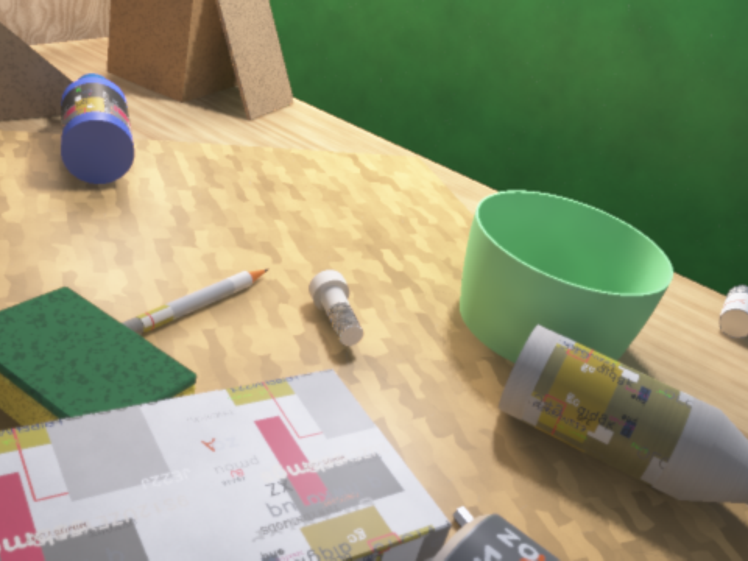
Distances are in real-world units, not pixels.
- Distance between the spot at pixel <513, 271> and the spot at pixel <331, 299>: 11.5 cm
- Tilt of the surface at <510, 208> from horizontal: 87°
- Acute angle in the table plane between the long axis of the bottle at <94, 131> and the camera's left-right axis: 72°
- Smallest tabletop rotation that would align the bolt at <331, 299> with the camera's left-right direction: 71°
